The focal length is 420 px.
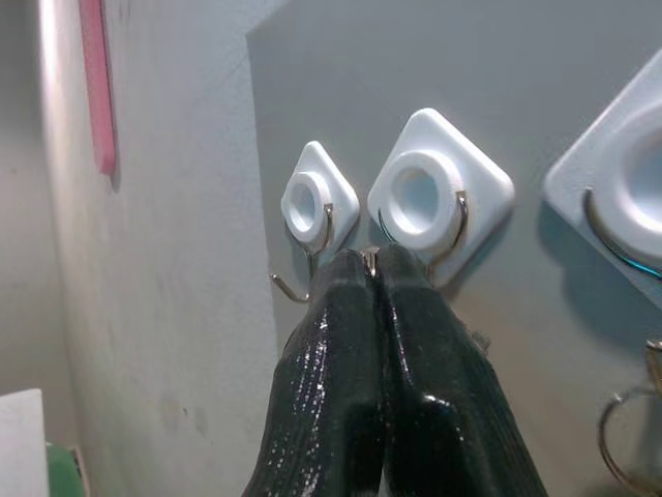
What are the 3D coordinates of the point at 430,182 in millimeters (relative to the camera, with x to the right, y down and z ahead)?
(29, -17, 118)

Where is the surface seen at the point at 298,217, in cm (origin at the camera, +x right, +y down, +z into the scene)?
(-1.3, -1.1, 17.4)

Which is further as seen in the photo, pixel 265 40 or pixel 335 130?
pixel 265 40

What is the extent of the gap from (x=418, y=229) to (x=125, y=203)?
449 millimetres

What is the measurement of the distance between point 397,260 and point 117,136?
0.48 m

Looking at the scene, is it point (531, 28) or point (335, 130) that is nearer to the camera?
point (531, 28)

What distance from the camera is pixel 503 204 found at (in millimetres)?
104

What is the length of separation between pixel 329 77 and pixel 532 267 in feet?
0.33

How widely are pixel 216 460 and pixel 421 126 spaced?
33.8cm

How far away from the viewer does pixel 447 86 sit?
0.380 feet

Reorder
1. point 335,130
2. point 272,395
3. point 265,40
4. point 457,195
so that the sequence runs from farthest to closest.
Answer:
point 265,40 > point 335,130 > point 457,195 > point 272,395

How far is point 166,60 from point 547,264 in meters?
0.31

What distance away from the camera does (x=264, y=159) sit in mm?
207

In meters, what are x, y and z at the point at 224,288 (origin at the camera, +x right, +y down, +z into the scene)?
(-0.069, 0.029, 0.277)

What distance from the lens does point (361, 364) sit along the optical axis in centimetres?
6.2

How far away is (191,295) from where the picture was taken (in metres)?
0.34

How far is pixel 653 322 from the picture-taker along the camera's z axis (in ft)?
0.28

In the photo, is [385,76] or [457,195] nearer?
[457,195]

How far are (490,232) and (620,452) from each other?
0.185ft

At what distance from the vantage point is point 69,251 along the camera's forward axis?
0.97m

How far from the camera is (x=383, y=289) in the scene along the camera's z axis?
7.8 cm

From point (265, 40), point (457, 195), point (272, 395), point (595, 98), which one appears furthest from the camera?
point (265, 40)

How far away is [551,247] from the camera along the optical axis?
9.9cm
